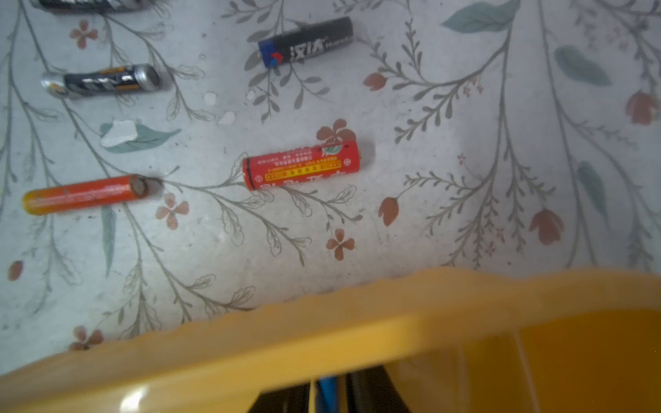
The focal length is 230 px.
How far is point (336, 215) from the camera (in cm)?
11.1
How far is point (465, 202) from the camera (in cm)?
11.3
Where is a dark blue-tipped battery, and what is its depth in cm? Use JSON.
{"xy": [311, 40], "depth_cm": 10.5}
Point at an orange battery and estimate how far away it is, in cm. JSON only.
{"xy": [108, 191], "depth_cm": 9.7}
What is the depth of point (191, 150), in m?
0.109
